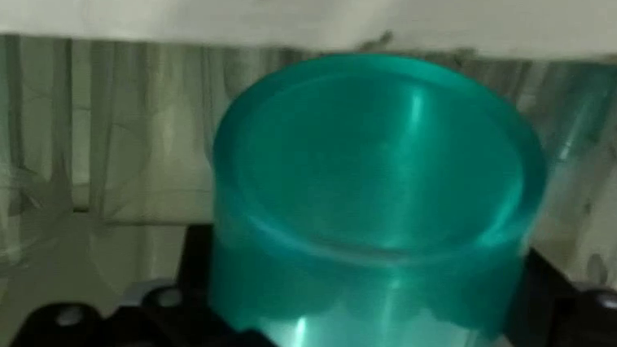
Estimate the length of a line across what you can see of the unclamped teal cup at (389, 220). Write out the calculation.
Actual size ≈ 6.8 cm
Endpoints: (214, 217), (532, 224)
Apparent size = √((532 - 214)² + (224 - 217)²) = 318 px
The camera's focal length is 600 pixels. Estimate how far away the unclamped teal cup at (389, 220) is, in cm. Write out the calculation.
Depth = focal length × actual size / apparent size = 600 × 6.8 / 318 = 12.8 cm
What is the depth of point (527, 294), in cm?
13.3
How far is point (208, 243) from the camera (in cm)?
14.6
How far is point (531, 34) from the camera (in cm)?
9.2
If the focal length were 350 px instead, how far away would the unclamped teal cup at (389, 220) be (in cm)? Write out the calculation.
Depth = focal length × actual size / apparent size = 350 × 6.8 / 318 = 7.5 cm
